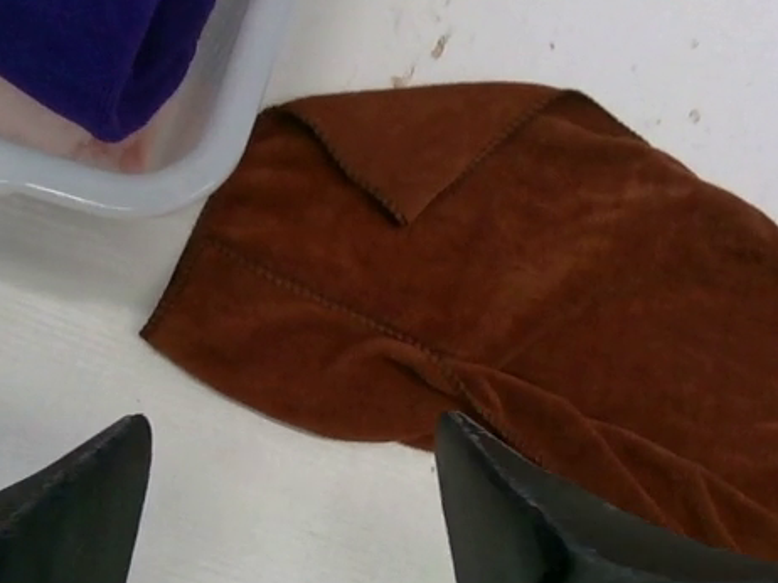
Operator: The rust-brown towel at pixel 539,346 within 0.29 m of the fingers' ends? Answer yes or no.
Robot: yes
